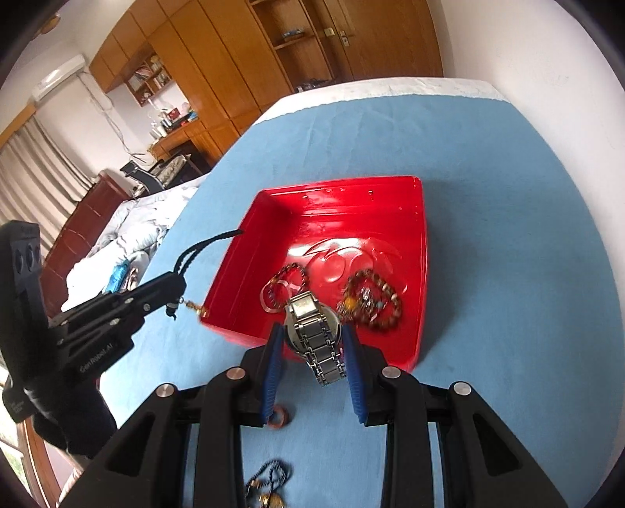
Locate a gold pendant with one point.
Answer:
(270, 489)

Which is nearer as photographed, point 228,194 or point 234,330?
point 234,330

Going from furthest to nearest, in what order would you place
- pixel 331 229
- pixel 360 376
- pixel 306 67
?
1. pixel 306 67
2. pixel 331 229
3. pixel 360 376

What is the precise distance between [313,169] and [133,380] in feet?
1.869

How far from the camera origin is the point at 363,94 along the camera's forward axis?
2.207ft

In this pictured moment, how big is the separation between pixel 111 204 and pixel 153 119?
1.336 metres

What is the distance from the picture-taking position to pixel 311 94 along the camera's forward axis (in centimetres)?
84.7

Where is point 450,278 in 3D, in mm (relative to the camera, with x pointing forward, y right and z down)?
(255, 166, 14)

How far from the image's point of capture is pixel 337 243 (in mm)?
343

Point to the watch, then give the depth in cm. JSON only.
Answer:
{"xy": [313, 324], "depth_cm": 11.7}

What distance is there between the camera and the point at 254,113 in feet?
6.251

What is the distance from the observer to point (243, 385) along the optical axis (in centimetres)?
7.2

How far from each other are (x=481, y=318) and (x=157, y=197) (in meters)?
2.370

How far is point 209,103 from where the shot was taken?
183.4cm

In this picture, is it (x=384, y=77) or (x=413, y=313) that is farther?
(x=384, y=77)

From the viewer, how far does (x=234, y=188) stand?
54.9 centimetres

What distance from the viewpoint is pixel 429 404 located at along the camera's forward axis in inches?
2.49

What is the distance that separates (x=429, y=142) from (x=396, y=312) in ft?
1.243

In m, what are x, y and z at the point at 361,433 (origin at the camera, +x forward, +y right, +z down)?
(0.198, 0.049, 0.170)
